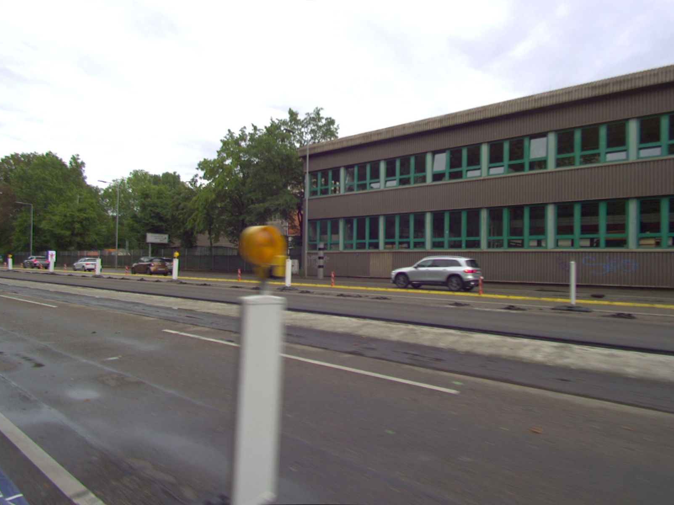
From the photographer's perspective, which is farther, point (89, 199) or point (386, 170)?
point (89, 199)

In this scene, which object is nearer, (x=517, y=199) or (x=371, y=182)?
(x=517, y=199)

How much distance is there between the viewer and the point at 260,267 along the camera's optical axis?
37999 mm

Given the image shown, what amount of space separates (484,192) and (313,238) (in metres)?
13.8

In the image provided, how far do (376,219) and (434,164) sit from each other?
918 centimetres

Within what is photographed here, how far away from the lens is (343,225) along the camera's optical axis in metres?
32.4

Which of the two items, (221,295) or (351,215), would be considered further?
(351,215)

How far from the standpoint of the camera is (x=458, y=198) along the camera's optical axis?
26.8m

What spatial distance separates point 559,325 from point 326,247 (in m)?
25.7

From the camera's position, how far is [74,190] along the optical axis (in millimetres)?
76256

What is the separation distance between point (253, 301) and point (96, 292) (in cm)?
558

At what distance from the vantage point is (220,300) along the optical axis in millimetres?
11638

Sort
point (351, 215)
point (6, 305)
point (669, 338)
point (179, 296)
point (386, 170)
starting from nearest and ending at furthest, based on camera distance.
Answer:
point (669, 338)
point (6, 305)
point (179, 296)
point (386, 170)
point (351, 215)

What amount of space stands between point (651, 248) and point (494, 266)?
25.3 ft

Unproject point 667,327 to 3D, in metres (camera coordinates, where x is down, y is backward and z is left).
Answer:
(1.27, -7.67, -5.74)

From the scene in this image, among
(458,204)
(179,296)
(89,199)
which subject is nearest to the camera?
(179,296)

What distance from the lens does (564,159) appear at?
23.8 m

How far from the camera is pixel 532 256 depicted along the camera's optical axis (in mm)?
24260

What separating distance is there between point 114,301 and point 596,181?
906 inches

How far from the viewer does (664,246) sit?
20.8 metres

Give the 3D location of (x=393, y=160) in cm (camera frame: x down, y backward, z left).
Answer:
(-704, -3330, -443)

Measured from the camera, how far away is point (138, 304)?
1039cm

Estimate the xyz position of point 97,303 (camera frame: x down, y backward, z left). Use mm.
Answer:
(1246, -10309, 6067)
